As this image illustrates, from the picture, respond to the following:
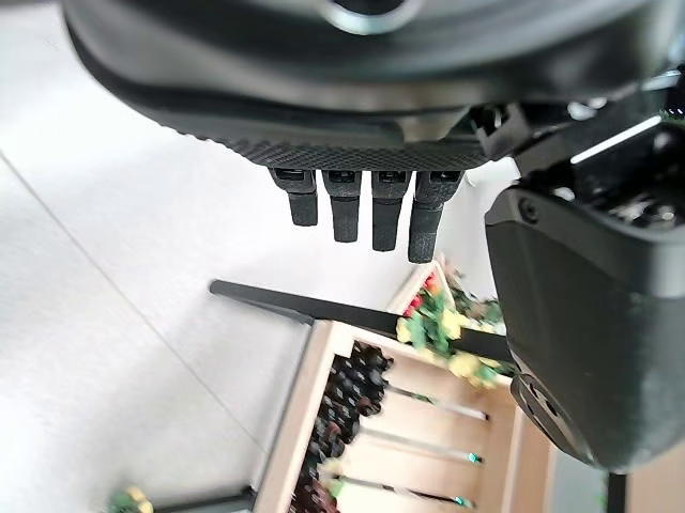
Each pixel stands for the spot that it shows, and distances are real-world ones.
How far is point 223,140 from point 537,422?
4.74 inches

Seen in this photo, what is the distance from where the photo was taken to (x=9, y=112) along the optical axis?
42.6 cm

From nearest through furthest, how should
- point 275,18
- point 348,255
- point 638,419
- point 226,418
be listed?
1. point 275,18
2. point 638,419
3. point 226,418
4. point 348,255

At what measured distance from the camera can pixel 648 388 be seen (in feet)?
0.207

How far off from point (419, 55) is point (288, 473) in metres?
0.384

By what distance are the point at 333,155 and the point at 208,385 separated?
722 millimetres

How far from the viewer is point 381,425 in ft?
1.609

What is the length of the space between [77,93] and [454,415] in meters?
0.771

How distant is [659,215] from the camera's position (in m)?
0.054

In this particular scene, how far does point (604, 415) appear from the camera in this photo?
2.85 inches

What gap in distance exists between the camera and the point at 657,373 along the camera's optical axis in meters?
0.061

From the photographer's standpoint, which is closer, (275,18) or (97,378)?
(275,18)

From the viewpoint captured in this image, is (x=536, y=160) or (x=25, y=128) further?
(x=25, y=128)

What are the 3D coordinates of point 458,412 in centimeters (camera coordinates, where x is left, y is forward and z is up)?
(-16.3, 53.1, -23.7)

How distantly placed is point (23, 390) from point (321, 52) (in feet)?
2.176

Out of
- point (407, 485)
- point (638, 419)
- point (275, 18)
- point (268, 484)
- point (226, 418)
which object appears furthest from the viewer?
point (226, 418)

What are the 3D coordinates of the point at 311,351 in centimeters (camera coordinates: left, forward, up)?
(5.7, 39.1, -10.1)

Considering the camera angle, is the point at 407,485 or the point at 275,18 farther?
the point at 407,485

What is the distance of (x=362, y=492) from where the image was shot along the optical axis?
0.463m

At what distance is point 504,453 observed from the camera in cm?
49.8

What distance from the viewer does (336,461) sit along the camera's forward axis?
0.440 m

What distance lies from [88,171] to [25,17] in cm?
21.3

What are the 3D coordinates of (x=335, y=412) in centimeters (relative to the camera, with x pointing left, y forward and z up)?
(3.1, 42.1, -18.8)
